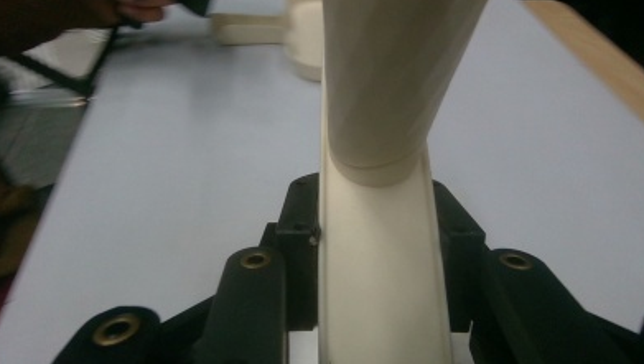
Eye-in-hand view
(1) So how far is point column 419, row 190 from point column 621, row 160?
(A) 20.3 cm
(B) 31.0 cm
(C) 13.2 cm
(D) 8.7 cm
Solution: (B) 31.0 cm
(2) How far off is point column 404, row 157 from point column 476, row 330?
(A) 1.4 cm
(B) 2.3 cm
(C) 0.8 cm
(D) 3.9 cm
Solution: (D) 3.9 cm
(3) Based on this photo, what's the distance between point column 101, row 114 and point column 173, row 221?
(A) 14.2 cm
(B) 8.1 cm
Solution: (A) 14.2 cm
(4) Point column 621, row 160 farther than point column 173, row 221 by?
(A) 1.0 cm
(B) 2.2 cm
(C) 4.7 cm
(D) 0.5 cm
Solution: (C) 4.7 cm
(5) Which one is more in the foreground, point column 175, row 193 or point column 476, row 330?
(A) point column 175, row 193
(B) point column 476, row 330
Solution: (B) point column 476, row 330
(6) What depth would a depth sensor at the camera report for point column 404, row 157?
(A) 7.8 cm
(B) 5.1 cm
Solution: (A) 7.8 cm
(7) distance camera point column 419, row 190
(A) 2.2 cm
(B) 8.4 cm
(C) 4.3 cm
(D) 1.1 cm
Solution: (B) 8.4 cm
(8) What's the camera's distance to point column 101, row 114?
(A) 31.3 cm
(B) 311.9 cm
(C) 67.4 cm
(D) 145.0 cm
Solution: (A) 31.3 cm
